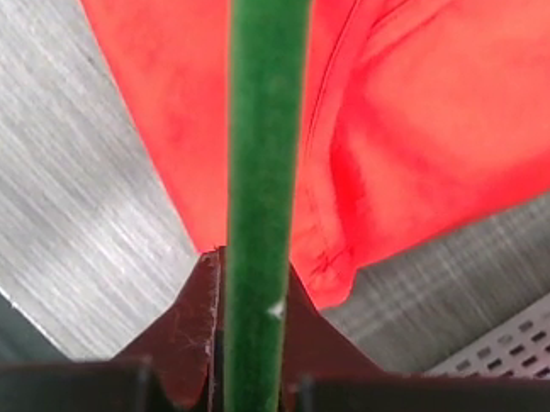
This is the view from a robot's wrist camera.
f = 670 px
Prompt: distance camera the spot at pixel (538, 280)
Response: It's about 30.3 cm away.

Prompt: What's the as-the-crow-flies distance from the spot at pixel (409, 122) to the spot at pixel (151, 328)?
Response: The distance is about 18.9 cm.

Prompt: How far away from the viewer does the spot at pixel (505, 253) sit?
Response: Approximately 29.6 cm.

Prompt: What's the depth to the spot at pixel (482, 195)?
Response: Roughly 27.7 cm.

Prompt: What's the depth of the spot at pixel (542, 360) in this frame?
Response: Roughly 24.6 cm from the viewpoint.

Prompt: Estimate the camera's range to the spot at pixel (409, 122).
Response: Approximately 26.5 cm.

